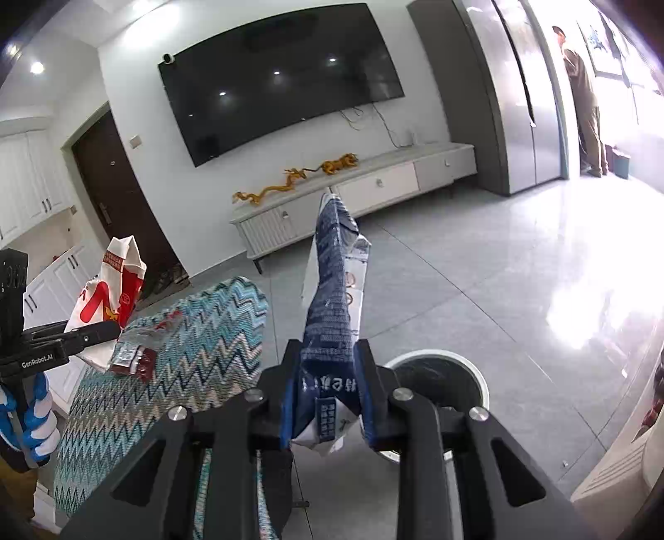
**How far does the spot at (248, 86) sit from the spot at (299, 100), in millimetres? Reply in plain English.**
Roughly 352 millimetres.

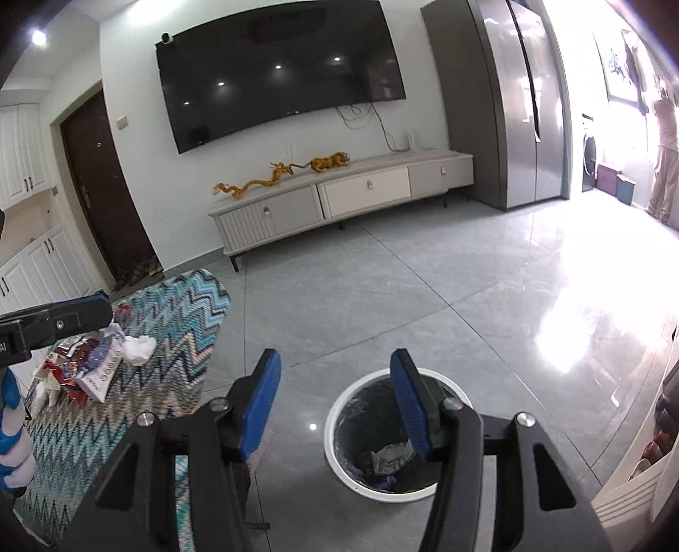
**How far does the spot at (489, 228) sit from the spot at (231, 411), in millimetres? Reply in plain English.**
Roughly 1644 millimetres.

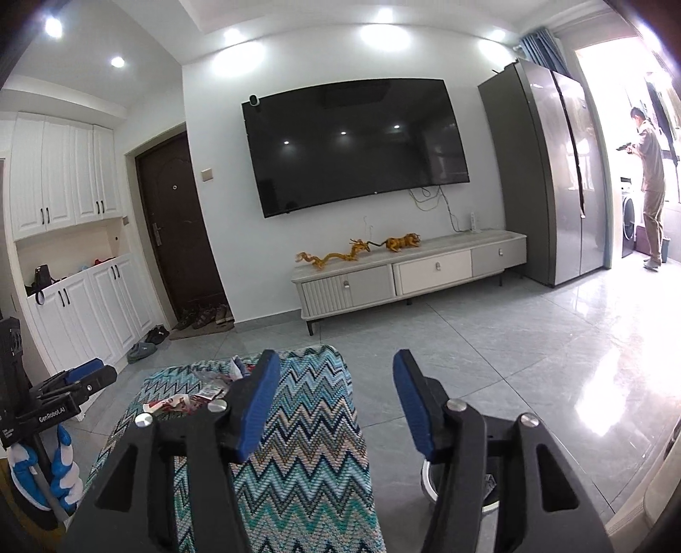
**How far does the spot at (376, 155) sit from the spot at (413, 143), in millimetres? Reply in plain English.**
Roughly 296 millimetres.

